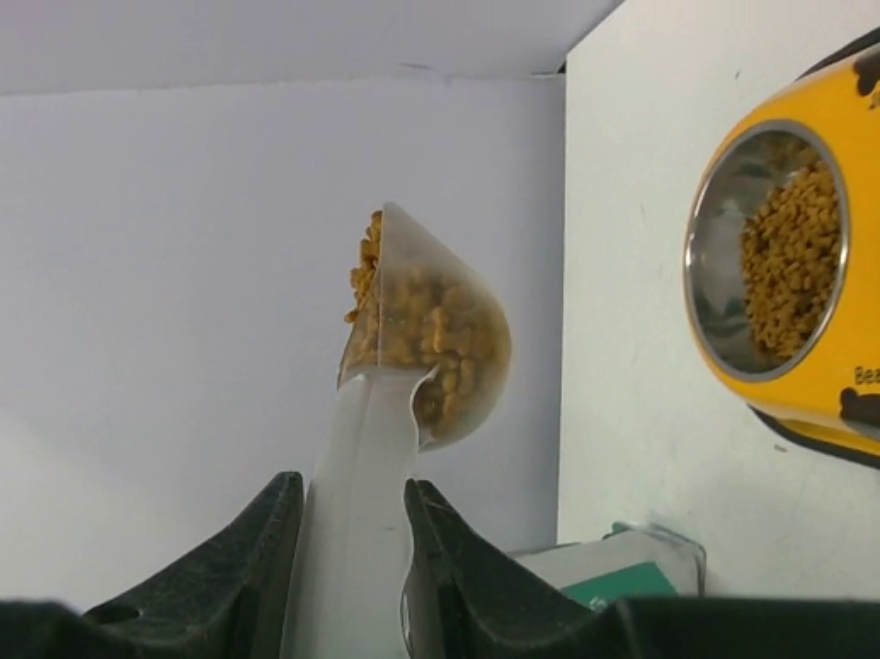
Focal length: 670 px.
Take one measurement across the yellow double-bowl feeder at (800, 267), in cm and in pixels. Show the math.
Real span: about 19.8 cm
Endpoints: (800, 80), (800, 441)
Span in the image = 441 - 80 = 361 px
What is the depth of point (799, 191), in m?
0.372
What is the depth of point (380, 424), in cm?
14.1
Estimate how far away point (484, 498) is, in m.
0.872
